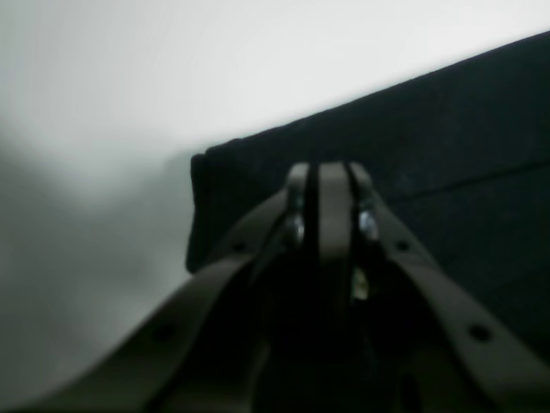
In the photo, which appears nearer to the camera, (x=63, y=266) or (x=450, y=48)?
(x=450, y=48)

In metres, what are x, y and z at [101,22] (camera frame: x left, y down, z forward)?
(0.111, -0.120, 0.258)

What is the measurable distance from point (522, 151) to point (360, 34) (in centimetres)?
10.5

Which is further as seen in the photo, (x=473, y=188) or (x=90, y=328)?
(x=90, y=328)

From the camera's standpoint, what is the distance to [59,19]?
0.27m

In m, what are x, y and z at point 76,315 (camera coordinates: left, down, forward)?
(0.132, 0.073, 0.279)

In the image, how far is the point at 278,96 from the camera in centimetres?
22.3

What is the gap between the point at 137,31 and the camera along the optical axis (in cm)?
25.1

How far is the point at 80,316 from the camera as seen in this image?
0.914 feet

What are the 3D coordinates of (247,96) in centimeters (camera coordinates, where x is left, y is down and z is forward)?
(1.6, -6.6, 23.0)

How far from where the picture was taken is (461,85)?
0.17 m

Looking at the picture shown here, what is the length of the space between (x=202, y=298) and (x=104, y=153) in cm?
22.0

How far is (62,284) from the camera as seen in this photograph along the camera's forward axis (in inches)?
11.06

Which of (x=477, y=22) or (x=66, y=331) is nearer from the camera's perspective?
(x=477, y=22)

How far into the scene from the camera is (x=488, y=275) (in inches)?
6.31

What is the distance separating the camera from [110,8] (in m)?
0.26

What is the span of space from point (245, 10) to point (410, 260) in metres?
0.20

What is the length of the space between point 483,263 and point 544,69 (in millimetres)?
97

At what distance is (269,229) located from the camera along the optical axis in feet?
0.31

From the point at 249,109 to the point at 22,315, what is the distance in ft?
0.71

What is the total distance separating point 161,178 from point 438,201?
0.561 feet
